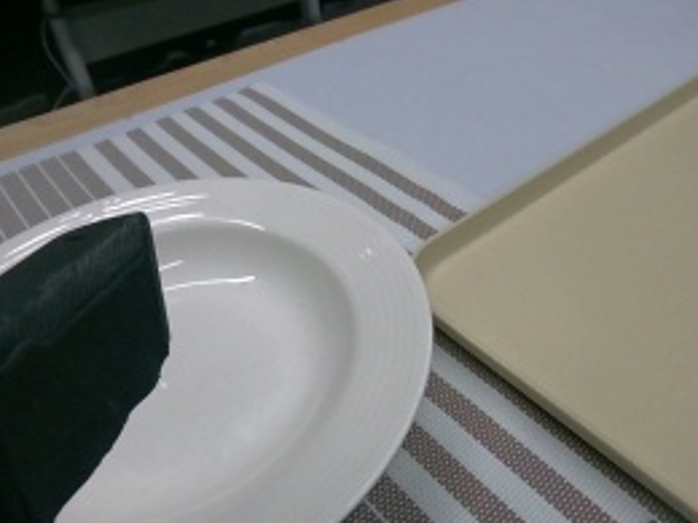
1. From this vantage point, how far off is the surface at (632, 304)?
Approx. 26.2 cm
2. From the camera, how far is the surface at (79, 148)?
Approx. 41.9 cm
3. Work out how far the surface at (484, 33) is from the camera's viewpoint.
Approx. 54.2 cm
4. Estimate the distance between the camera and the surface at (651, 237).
Approx. 29.7 cm
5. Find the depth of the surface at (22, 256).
Approx. 28.6 cm
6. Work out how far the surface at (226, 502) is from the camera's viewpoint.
Approx. 19.6 cm
